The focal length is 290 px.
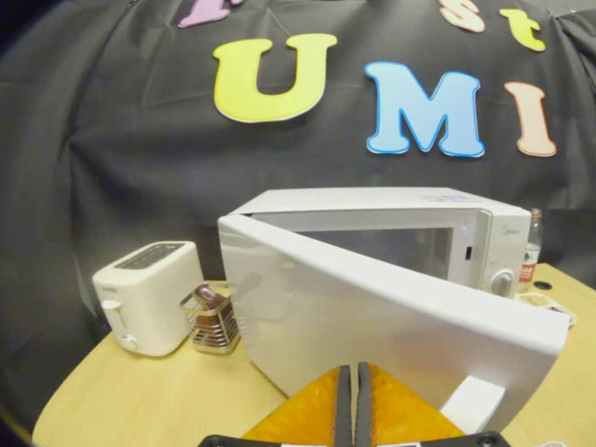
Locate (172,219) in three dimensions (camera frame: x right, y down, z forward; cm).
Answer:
(-35.2, -1.7, 72.9)

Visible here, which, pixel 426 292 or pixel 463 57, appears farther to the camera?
pixel 463 57

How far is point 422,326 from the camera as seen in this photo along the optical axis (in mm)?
116

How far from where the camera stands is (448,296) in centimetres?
11.5

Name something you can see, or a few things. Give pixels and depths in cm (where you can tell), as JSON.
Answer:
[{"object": "white microwave", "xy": [402, 221], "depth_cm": 34.0}, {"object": "bottle", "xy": [534, 248], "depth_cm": 47.9}, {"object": "white toaster", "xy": [147, 296], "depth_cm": 39.7}, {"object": "small wire rack", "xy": [210, 320]}]

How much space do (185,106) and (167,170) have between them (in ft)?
0.66

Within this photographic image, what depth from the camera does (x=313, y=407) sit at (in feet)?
0.31

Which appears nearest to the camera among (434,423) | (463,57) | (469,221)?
(434,423)

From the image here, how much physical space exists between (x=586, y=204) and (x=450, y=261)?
2.939ft

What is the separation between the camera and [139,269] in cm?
41.3

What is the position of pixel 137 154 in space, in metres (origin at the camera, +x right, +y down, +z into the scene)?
(-0.466, -0.225, 0.692)

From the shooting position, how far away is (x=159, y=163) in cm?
69.9

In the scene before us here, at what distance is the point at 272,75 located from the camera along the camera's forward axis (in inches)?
26.38

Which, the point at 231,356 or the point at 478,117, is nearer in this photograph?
the point at 231,356

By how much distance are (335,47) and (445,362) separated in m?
0.84

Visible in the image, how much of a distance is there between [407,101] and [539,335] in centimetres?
76.3

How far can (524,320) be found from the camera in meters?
0.08

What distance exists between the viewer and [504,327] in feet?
0.28
